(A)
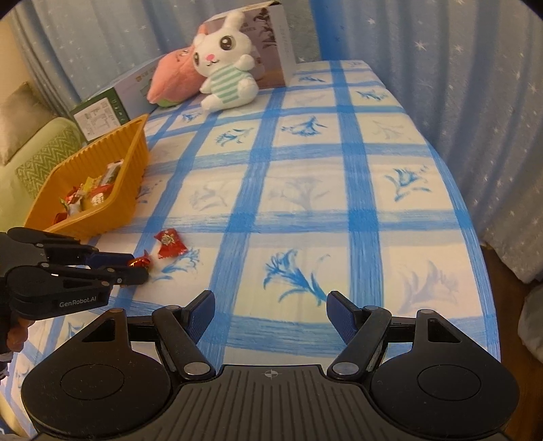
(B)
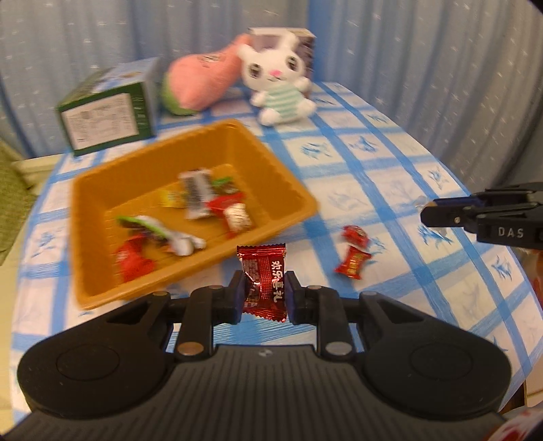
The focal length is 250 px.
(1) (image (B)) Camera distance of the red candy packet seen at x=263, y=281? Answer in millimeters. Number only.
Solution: 148
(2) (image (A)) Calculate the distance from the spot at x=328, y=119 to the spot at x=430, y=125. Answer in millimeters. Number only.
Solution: 439
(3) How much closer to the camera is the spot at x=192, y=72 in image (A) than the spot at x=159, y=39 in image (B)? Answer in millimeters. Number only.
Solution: 140
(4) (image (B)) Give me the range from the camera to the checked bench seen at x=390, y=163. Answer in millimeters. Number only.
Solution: 430
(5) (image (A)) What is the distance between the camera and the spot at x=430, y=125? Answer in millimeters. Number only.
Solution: 556
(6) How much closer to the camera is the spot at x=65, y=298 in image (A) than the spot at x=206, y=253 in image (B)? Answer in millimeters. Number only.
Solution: 102
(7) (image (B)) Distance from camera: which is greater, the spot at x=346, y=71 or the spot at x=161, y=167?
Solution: spot at x=346, y=71
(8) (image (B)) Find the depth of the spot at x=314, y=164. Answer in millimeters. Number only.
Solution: 415
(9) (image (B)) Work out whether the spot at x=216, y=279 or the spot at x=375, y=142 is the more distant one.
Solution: spot at x=375, y=142
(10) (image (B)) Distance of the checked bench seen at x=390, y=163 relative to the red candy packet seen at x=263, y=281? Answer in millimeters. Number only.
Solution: 392
